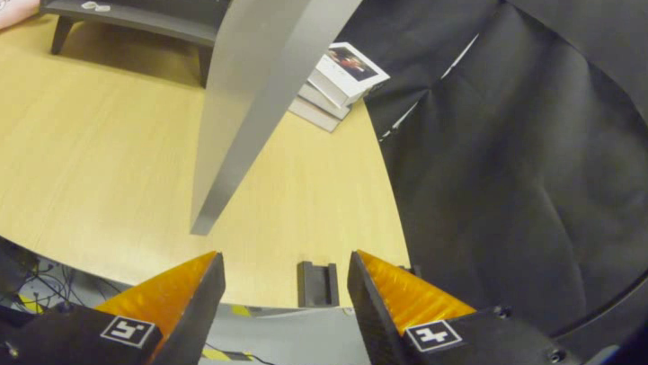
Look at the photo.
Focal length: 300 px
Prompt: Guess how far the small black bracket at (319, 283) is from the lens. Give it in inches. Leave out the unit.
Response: 15.1

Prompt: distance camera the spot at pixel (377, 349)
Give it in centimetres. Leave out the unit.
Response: 8.8

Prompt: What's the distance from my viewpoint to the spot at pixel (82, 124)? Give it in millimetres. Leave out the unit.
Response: 334

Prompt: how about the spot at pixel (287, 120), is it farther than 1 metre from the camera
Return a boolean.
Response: false

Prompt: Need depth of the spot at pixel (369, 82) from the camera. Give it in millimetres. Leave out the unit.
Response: 620

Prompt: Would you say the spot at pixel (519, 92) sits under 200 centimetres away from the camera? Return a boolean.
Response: true

